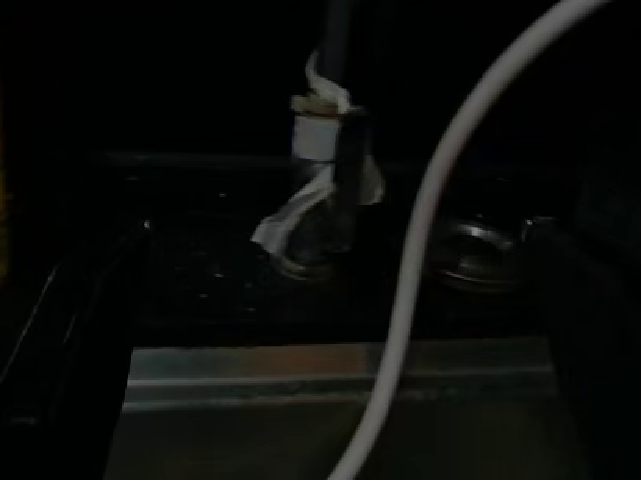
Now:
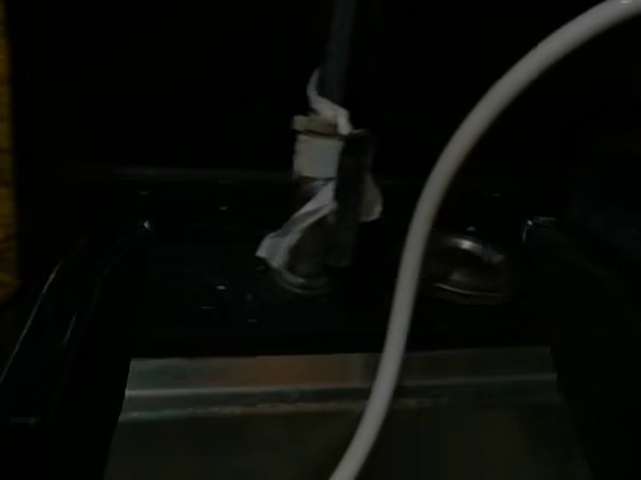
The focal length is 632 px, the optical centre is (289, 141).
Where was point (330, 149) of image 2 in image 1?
[329, 130]
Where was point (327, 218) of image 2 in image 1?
[326, 201]
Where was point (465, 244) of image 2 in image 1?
[474, 231]
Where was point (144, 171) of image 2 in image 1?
[141, 156]
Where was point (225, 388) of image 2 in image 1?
[223, 379]
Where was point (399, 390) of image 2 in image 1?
[403, 384]
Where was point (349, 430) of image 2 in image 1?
[352, 423]
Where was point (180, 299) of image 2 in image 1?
[177, 287]
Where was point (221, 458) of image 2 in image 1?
[219, 451]
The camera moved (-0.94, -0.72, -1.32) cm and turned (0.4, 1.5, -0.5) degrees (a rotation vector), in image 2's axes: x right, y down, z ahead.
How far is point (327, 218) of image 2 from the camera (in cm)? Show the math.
Match in image 1: (326, 201)
Lens distortion: small
Corrected for the turn = (326, 201) rotated by (-0.4, -1.5, 0.5) degrees = (309, 206)
Disparity in x = 309 - 327 = -18 px
Pixels from centre = 309 - 289 = 20 px
Depth = (focal length * move right - pixels from centre * move ahead) / disparity = (632 * (-0.94) - 20 * (-1.32)) / (-18) = (-594.08 - (-26.4)) / (-18) = -567.68 / (-18) = 31.5 cm
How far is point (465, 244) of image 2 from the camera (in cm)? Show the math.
Match in image 1: (474, 231)
Lens distortion: small
Corrected for the turn = (474, 231) rotated by (-0.4, -1.5, 0.5) degrees = (456, 236)
Disparity in x = 456 - 465 = -9 px, too small to triangulate
Depth by eye: about 41.5 cm
